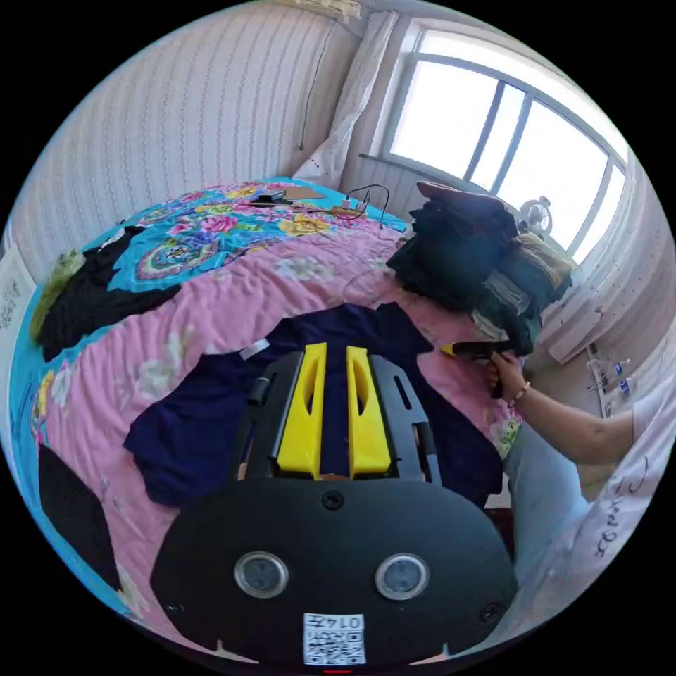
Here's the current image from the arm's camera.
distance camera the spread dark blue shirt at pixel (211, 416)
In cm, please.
24.5 centimetres
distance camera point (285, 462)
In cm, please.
6.0 centimetres
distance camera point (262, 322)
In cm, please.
36.7 centimetres
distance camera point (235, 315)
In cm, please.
36.0 centimetres
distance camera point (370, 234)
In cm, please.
74.7 centimetres
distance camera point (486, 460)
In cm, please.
27.4 centimetres
